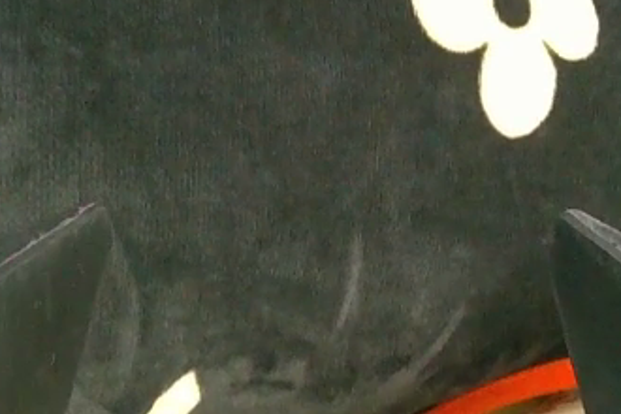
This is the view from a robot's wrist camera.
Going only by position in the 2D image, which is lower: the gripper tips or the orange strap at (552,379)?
The orange strap at (552,379)
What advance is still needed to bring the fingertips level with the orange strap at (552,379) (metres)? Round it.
About 0.06 m
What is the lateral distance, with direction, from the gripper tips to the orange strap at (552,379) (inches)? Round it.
Right by 5 in
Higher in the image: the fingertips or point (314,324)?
The fingertips
